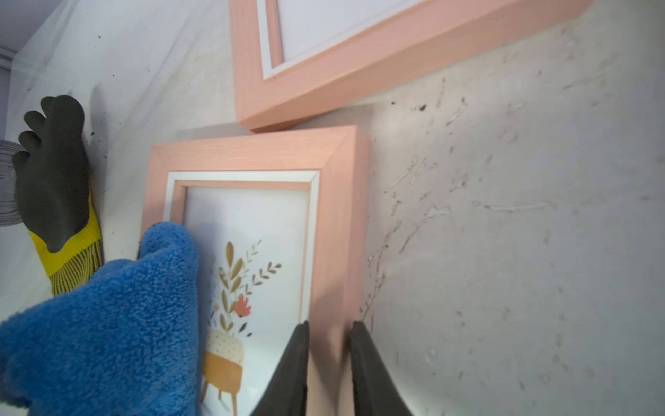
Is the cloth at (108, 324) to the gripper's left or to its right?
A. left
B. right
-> A. left
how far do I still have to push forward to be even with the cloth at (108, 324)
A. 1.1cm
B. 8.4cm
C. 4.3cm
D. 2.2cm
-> A. 1.1cm
